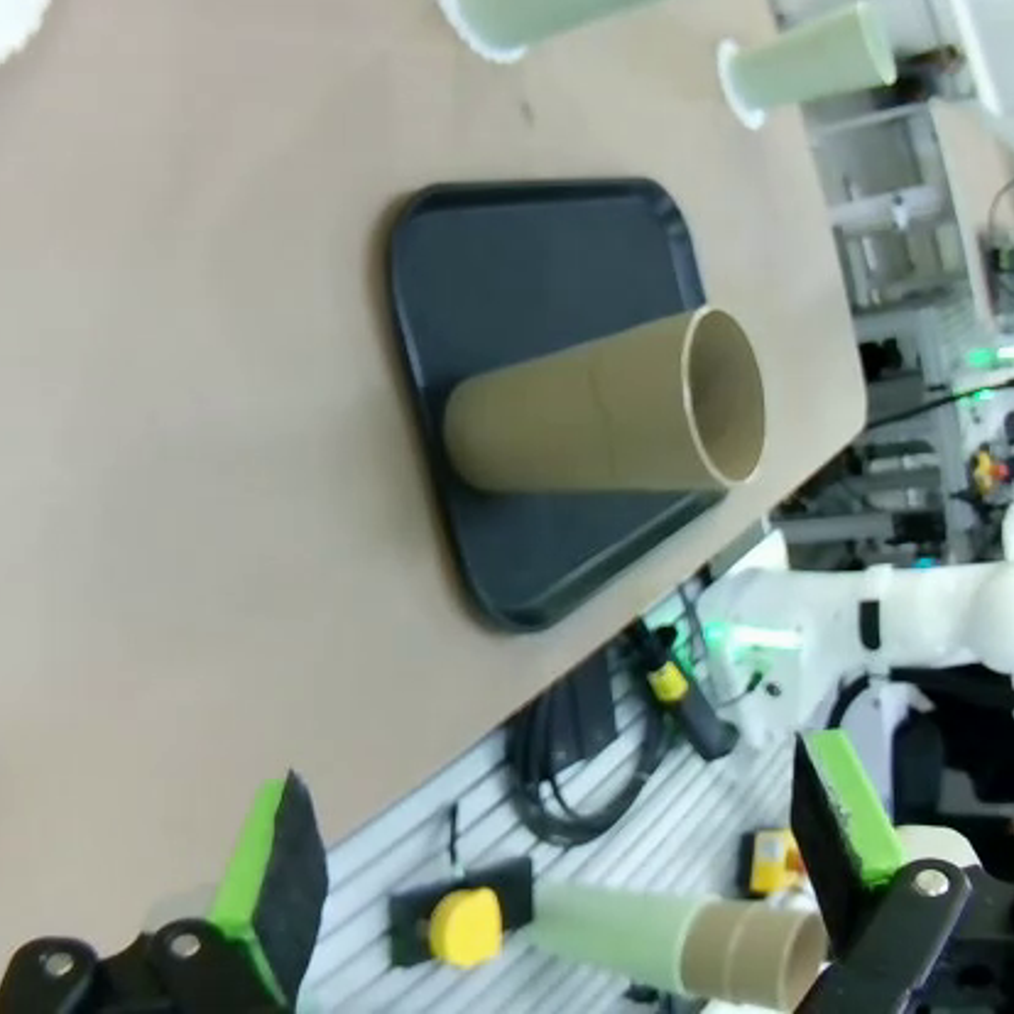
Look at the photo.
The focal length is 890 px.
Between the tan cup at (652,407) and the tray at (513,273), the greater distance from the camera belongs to the tray.
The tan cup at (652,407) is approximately 74 mm in width.
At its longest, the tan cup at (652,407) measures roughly 168 mm.
